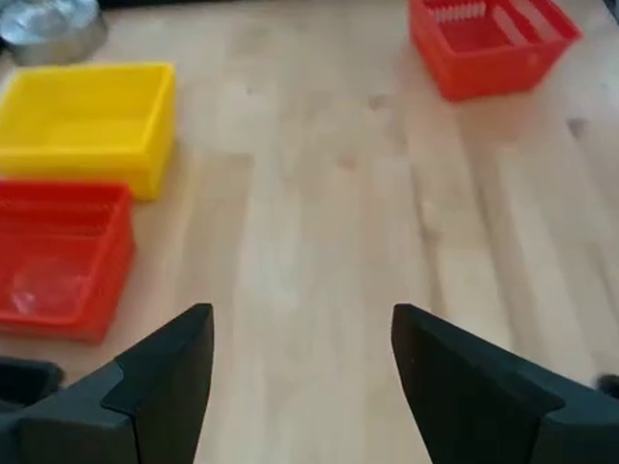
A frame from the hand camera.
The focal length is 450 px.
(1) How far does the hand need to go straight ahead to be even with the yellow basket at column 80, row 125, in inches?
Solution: I'd say 14.0 inches.
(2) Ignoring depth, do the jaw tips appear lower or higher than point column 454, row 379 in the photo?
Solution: The jaw tips are higher in the photo.
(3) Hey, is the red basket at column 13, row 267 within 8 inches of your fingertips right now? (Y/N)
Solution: N
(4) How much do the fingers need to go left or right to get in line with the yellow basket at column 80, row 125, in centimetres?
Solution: My estimate is 18.8 centimetres to the left.
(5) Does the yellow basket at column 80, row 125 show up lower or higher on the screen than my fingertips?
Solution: The yellow basket at column 80, row 125 is higher in the frame.
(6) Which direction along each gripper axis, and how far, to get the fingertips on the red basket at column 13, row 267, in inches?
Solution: You'd move 8.3 inches to the left, 3.1 inches down and 9.2 inches forward.
